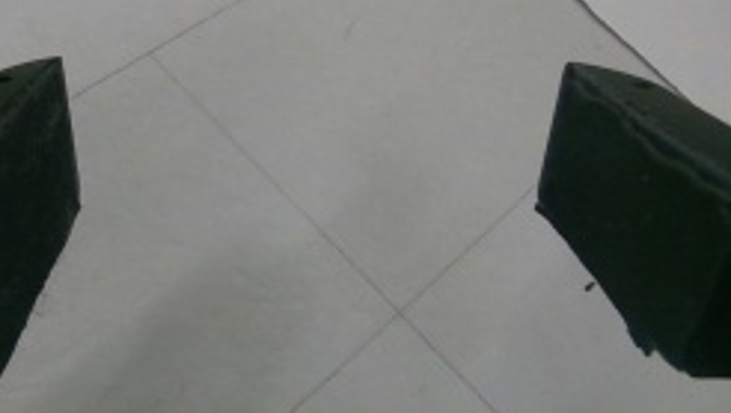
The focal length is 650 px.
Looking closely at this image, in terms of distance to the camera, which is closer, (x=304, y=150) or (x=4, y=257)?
(x=4, y=257)

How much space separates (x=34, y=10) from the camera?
0.533ft

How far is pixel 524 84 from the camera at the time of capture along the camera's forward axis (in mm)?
179

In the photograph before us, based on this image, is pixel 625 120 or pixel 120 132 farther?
pixel 120 132

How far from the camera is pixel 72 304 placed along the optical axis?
0.129 meters

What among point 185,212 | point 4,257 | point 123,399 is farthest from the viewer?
point 185,212

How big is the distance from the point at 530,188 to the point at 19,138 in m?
0.121

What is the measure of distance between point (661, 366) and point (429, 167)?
0.211ft

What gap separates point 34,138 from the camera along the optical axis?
0.079 meters

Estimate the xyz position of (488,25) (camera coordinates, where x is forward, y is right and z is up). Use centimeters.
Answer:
(18.7, 3.4, 5.2)

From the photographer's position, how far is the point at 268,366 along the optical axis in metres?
0.131

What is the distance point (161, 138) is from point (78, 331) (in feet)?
0.164

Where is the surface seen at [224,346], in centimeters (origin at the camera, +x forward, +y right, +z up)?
(13.2, -2.9, -2.9)

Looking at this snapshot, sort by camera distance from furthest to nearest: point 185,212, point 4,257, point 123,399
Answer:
point 185,212
point 123,399
point 4,257

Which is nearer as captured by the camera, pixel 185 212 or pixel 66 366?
pixel 66 366

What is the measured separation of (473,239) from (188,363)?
2.74 inches

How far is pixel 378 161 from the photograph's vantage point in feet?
0.523

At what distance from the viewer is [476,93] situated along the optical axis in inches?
6.87

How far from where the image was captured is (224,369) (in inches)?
5.09

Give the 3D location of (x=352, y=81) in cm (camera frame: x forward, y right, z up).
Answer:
(17.0, -0.4, 3.3)

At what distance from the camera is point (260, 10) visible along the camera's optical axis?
0.176m

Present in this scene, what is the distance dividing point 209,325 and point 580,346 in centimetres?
7.8

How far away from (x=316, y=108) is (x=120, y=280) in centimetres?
6.5
